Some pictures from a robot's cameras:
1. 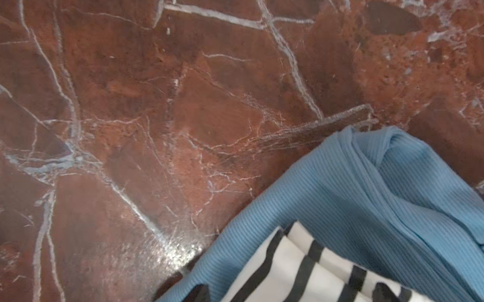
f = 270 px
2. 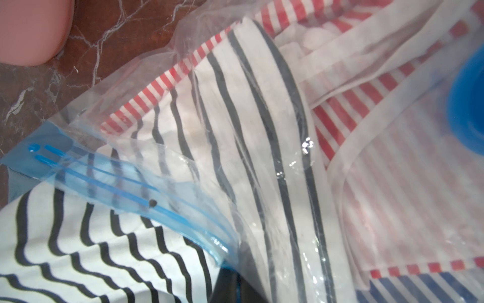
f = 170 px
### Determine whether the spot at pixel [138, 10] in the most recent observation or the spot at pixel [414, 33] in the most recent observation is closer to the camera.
spot at pixel [414, 33] in the most recent observation

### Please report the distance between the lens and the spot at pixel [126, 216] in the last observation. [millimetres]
117

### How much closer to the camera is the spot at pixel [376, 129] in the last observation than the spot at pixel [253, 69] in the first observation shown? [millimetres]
34

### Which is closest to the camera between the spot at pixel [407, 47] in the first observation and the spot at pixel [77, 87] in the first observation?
spot at pixel [407, 47] in the first observation

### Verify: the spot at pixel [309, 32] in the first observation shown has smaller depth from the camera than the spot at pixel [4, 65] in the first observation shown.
Yes.

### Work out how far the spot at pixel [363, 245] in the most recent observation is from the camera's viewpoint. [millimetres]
110

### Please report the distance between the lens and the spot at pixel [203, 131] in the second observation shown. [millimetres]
120

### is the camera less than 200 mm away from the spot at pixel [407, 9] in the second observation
Yes.

